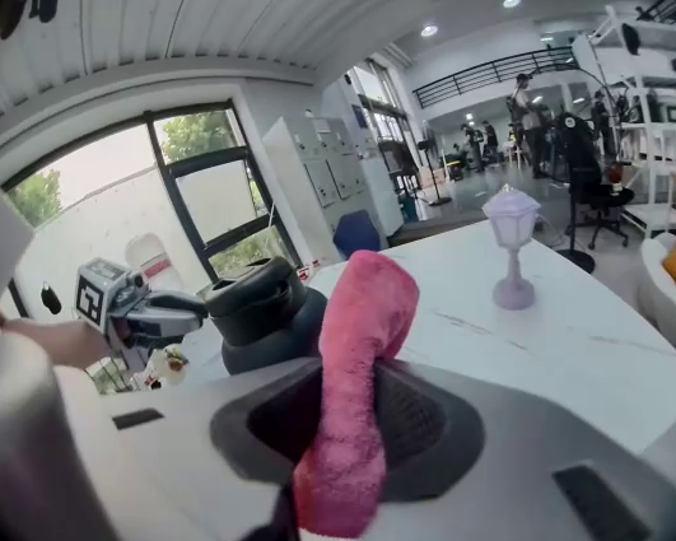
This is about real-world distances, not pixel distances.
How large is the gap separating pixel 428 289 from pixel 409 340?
0.479ft

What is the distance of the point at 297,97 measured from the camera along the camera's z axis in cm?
192.3

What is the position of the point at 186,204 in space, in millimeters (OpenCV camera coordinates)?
(-1409, -592, 1467)

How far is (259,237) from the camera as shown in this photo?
6.650 feet

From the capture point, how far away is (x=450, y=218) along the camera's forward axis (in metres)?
2.17

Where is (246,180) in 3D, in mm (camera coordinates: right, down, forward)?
(-1023, -986, 1889)

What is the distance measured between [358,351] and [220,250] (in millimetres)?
1968

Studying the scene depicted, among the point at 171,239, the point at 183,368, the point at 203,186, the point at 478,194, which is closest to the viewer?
the point at 183,368

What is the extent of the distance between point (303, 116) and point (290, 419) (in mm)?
2134

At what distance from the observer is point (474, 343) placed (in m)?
0.24

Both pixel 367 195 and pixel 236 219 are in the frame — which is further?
pixel 367 195

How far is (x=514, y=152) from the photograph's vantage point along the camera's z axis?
3.21 metres

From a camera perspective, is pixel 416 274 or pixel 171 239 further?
pixel 171 239

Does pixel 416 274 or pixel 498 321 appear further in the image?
pixel 416 274

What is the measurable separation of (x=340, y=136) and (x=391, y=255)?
187.8cm

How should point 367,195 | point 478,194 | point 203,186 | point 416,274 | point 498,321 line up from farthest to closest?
1. point 478,194
2. point 367,195
3. point 203,186
4. point 416,274
5. point 498,321

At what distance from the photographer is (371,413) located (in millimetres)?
85

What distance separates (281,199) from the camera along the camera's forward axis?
192.1 cm

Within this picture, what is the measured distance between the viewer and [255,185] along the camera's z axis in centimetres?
195.2

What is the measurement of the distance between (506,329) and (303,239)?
1982mm

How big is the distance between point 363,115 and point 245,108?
2.34m

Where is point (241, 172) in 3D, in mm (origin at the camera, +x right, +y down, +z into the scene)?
(-1076, -1063, 1845)

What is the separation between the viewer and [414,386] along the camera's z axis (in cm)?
6.7
